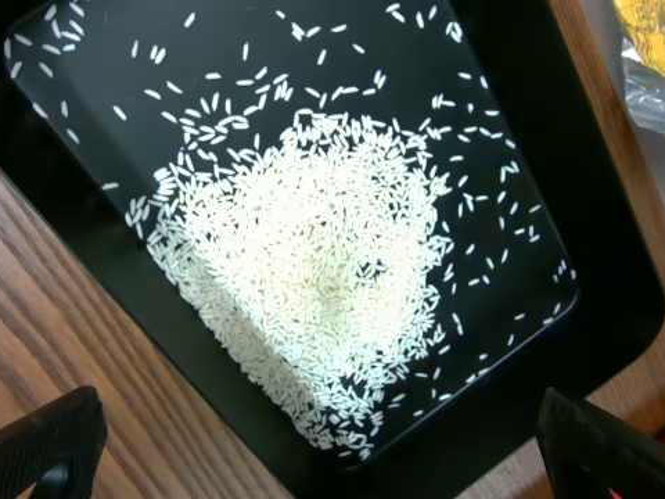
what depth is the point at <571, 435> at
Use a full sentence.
The depth of the point at <571, 435> is 8 cm.
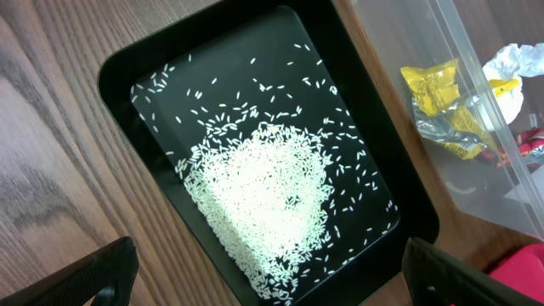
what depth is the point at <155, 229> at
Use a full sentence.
The depth of the point at <155, 229> is 23 cm.
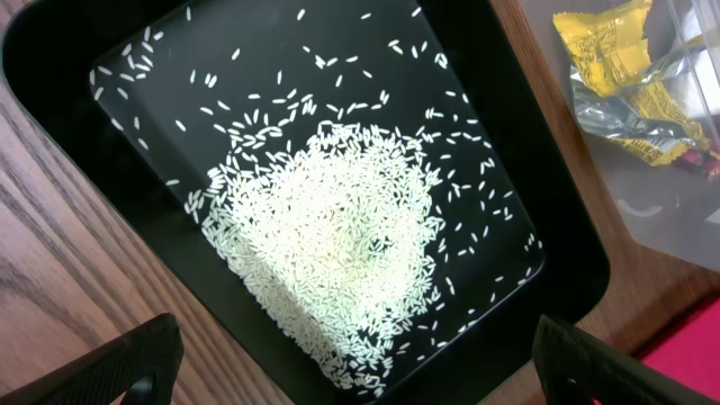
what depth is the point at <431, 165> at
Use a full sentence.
The depth of the point at <431, 165> is 22 cm.
